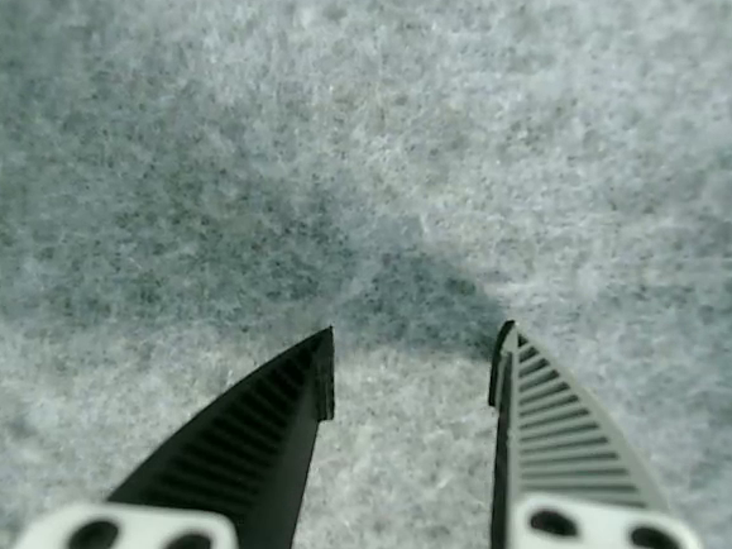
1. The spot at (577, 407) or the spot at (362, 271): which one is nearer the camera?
The spot at (577, 407).
